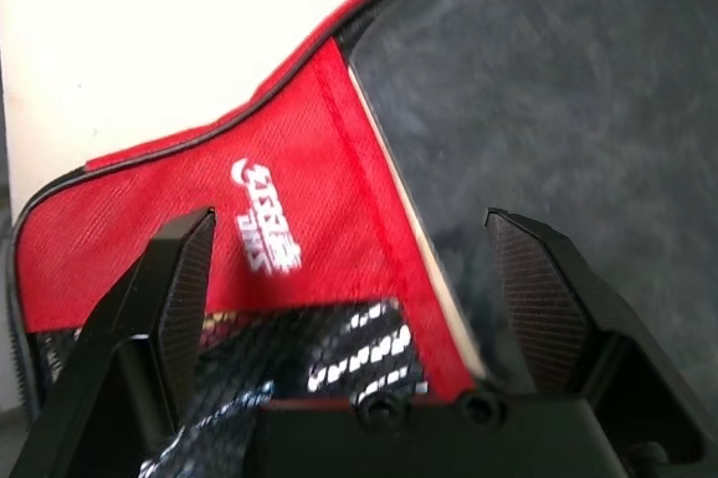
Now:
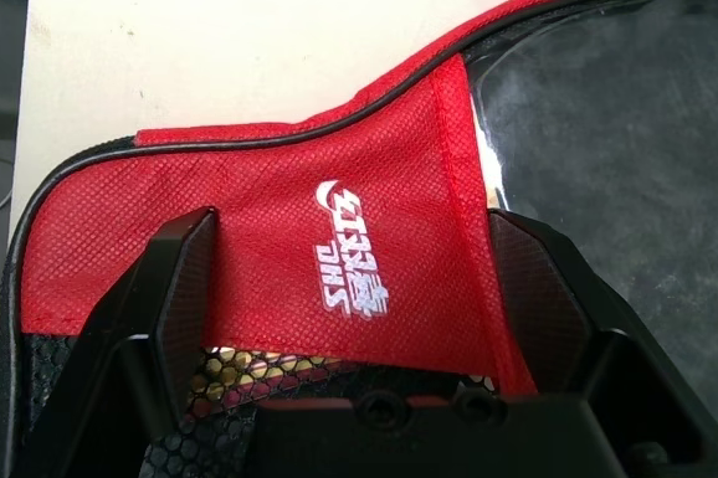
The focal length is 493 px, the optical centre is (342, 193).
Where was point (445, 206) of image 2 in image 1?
[341, 159]
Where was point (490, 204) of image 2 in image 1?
[383, 150]
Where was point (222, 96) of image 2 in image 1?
[160, 118]
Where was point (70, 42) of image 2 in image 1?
[37, 104]
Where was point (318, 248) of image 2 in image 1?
[239, 219]
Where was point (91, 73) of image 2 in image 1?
[57, 124]
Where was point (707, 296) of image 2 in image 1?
[587, 188]
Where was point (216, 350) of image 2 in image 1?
hidden
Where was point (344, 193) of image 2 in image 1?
[255, 167]
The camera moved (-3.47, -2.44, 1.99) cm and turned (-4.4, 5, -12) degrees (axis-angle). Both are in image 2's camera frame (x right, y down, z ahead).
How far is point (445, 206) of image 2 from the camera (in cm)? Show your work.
Match in image 1: (341, 159)
Lens distortion: small
With the camera's turn undone = (341, 159) rotated by (4.4, -5, 12) degrees = (309, 117)
Disparity in x = 309 − 445 = -136 px
Pixels from centre = 309 − 342 = -33 px
Depth = (focal length × move right − pixels from centre × move ahead) / disparity = (493 × (-3.47) − (-33) × 1.99) / (-136) = (-1710.71 − (-65.67)) / (-136) = -1645.04 / (-136) = 12.1 cm
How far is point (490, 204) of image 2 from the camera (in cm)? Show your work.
Match in image 1: (383, 150)
Lens distortion: small
With the camera's turn undone = (383, 150) rotated by (4.4, -5, 12) degrees = (352, 117)
Disparity in x = 352 − 490 = -138 px
Pixels from centre = 352 − 342 = 10 px
Depth = (focal length × move right − pixels from centre × move ahead) / disparity = (493 × (-3.47) − 10 × 1.99) / (-138) = (-1710.71 − 19.9) / (-138) = -1730.61 / (-138) = 12.5 cm
